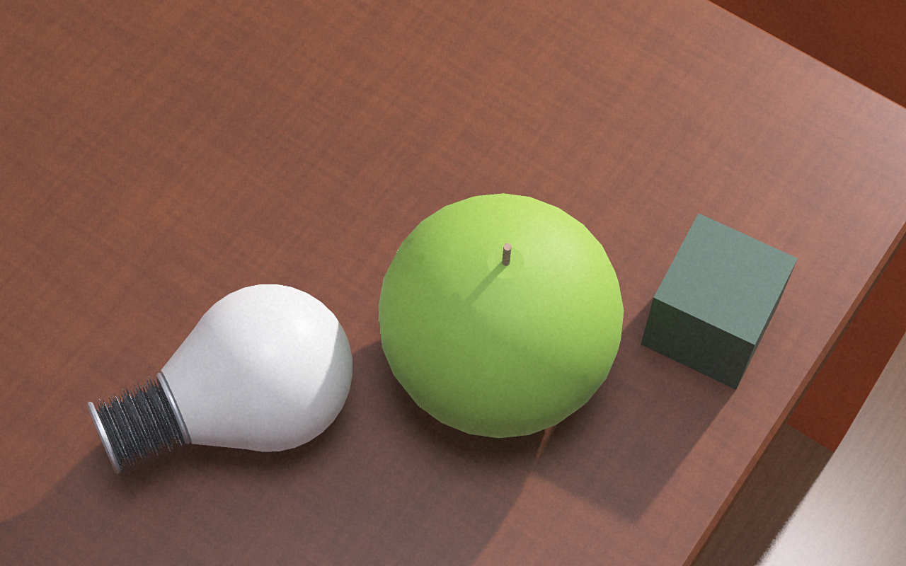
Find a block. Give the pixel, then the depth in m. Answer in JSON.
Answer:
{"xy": [717, 301], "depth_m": 0.570}

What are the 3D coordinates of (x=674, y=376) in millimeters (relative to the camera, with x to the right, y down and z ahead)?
(77, 32, 597)

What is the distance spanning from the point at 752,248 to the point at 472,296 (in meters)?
0.108

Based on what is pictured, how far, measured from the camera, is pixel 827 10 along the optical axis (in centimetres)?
102.4

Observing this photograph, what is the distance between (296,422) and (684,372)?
0.140m

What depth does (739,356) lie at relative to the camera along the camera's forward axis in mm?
574

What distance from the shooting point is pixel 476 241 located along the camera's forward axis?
1.764ft

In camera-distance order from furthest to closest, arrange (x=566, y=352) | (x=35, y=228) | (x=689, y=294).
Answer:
(x=35, y=228) → (x=689, y=294) → (x=566, y=352)

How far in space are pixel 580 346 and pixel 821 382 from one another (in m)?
0.876

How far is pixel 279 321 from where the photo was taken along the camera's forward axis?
54.4 centimetres

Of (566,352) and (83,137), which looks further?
(83,137)

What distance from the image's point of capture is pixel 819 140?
64.3 centimetres

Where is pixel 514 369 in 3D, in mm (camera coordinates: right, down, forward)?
(19, 27, 530)

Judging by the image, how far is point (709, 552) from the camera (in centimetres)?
140.8

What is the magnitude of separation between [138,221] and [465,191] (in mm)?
119

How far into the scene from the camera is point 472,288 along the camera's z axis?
53.0cm

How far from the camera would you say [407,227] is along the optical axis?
622 millimetres

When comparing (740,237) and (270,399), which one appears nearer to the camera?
(270,399)
